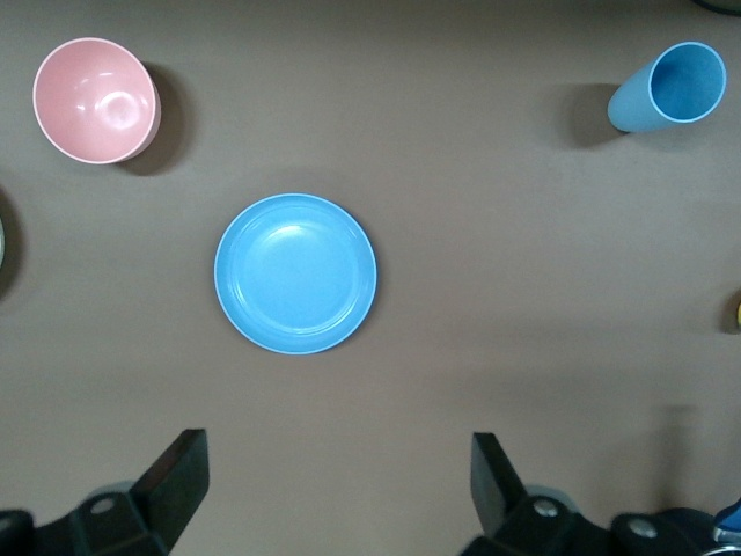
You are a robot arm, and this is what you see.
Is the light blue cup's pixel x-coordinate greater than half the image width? yes
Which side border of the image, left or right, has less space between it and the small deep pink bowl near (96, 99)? left
